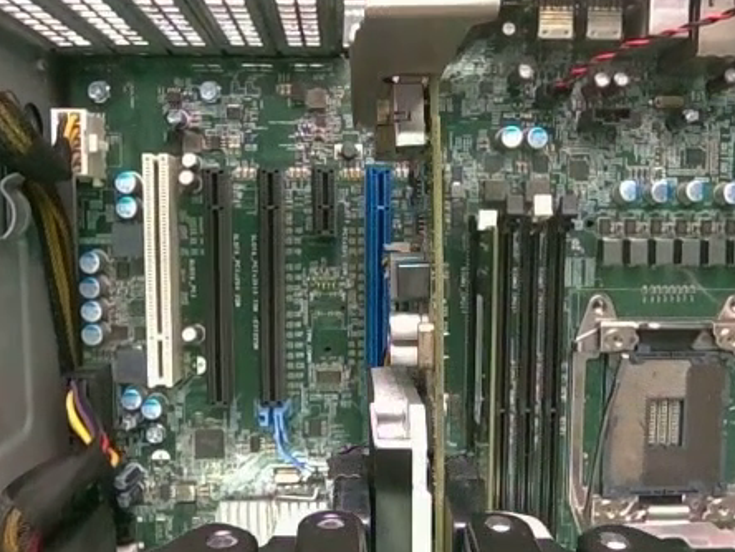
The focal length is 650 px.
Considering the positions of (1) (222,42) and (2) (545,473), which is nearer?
(1) (222,42)

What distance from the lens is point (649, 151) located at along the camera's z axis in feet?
0.84

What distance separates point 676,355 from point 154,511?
0.715 feet

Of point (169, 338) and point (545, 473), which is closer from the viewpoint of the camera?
point (169, 338)

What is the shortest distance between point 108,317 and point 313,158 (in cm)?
10.0

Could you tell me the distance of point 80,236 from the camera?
24.9 cm

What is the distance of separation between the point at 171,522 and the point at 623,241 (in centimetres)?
21.1

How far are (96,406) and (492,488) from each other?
15.4 cm

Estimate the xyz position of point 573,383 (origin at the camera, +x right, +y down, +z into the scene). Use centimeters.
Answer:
(8.2, 4.3, 26.0)

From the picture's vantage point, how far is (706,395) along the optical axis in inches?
10.31

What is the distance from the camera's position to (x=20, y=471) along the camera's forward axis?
219 millimetres

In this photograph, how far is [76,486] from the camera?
0.641 ft

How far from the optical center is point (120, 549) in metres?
0.26

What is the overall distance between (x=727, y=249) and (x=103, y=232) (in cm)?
24.3

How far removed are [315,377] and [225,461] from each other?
4.9 cm

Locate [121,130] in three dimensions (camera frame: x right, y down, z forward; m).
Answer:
(-0.094, -0.056, 0.247)

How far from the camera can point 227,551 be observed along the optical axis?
9.8 centimetres

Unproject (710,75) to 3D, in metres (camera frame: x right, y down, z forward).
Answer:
(0.132, -0.077, 0.250)

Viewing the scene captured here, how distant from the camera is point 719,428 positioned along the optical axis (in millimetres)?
264

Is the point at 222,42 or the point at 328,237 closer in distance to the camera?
the point at 222,42

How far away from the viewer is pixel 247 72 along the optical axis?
0.25 meters
